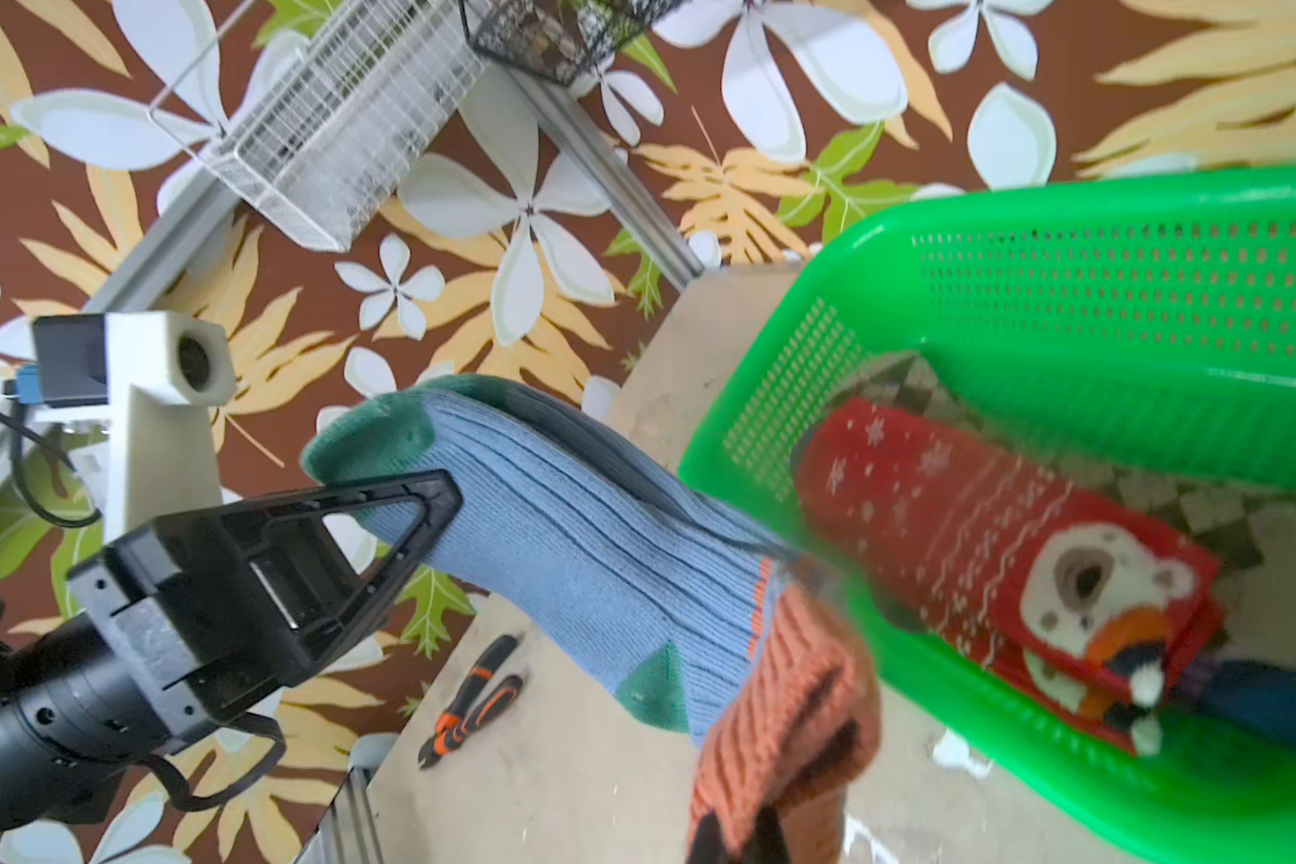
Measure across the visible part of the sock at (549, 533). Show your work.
True size: about 8.0 cm
Edges: (504, 595), (620, 438)
Size in the image = sqrt((620 - 504)^2 + (595 - 438)^2) = 195 px
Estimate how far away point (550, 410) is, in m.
0.238
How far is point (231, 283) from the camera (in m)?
0.549
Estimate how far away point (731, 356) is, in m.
0.636
